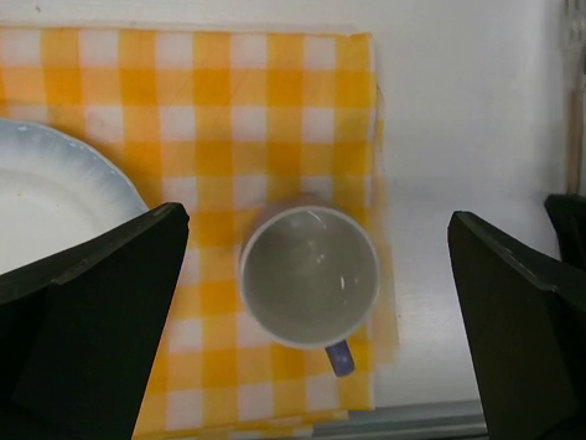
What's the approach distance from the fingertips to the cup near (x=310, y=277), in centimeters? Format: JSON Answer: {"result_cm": 7.4}
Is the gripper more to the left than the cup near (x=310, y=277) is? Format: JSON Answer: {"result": false}
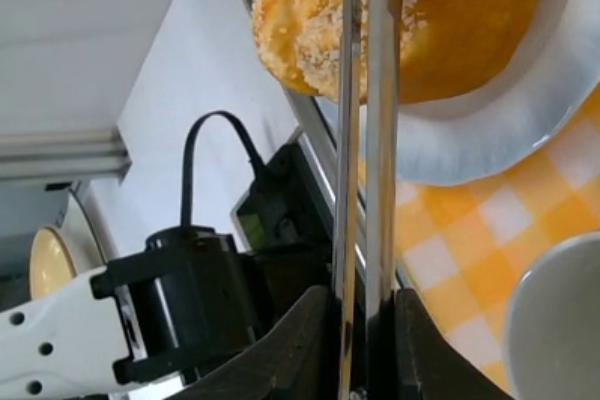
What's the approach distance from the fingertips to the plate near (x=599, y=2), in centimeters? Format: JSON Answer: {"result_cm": 13.3}
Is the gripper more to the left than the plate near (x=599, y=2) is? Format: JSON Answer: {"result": true}
